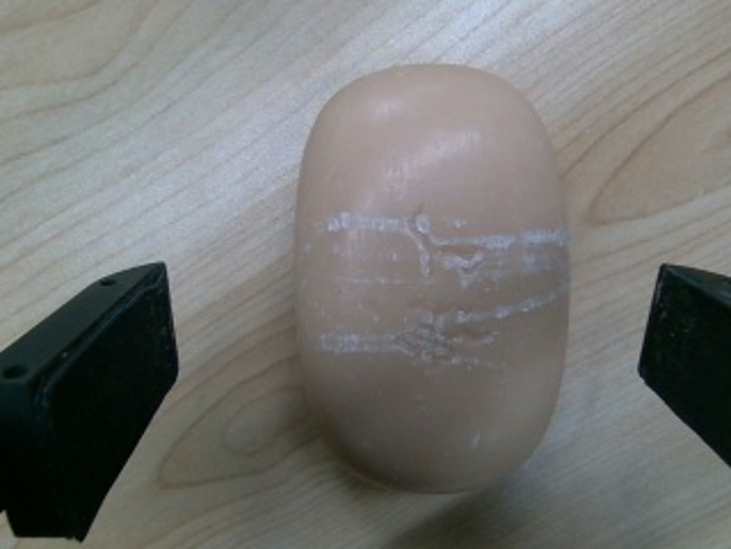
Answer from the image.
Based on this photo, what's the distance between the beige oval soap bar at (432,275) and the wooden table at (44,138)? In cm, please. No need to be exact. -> 10
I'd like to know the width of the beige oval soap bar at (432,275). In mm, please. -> 56
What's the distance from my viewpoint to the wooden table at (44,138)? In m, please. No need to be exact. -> 0.12
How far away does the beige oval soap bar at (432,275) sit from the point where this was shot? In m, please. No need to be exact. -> 0.10
